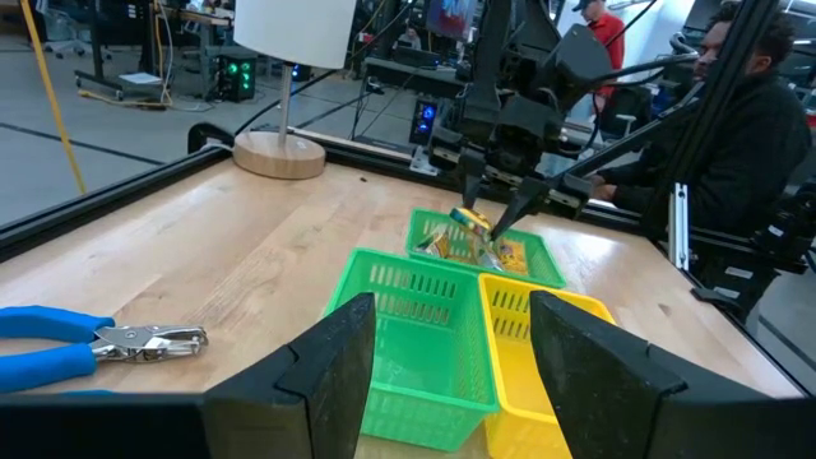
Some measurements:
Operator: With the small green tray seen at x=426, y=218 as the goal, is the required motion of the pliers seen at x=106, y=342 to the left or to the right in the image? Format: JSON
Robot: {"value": "right"}
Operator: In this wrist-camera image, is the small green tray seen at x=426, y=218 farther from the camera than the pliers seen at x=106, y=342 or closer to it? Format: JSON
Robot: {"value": "farther"}
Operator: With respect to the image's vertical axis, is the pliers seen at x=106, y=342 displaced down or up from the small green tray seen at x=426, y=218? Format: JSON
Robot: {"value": "down"}
